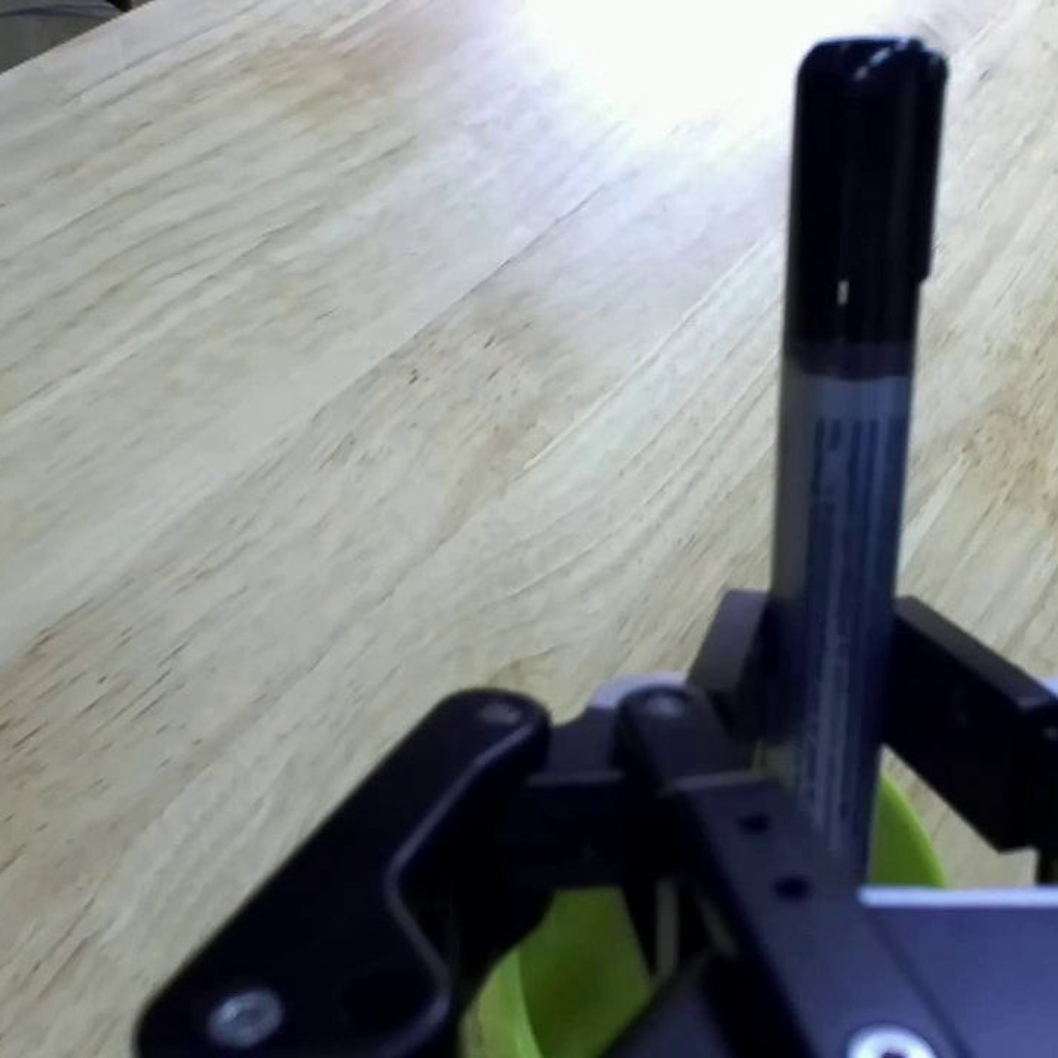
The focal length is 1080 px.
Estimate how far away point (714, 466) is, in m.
0.34
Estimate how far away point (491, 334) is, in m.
0.33
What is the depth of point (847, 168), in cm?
13.3
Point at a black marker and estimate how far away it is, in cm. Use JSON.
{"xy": [844, 472], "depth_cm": 14.5}
